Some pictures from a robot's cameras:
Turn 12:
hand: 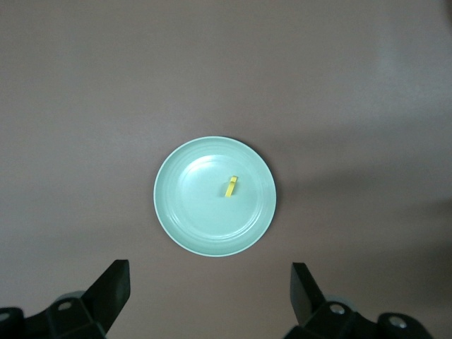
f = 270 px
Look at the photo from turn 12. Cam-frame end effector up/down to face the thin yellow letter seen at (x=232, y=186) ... Up
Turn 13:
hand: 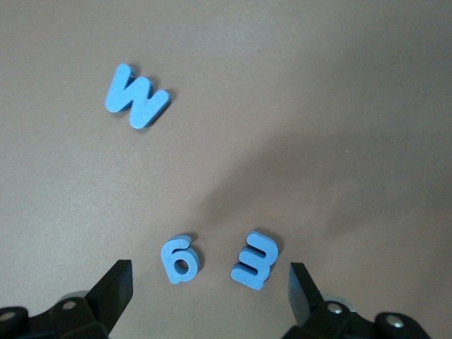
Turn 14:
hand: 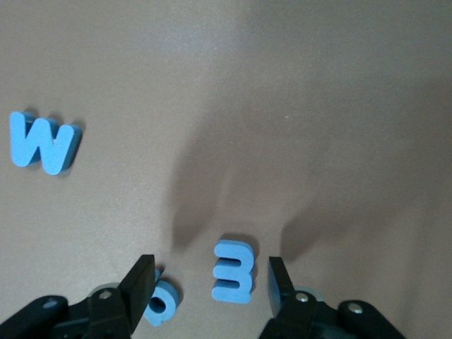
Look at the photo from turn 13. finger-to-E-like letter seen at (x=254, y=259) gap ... 0.04 m
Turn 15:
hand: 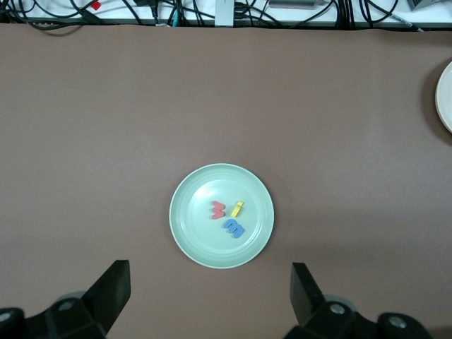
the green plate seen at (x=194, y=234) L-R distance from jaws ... Left 0.06 m
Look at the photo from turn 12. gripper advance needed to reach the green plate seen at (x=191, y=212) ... 0.30 m
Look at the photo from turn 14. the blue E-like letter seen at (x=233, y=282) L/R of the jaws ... Right
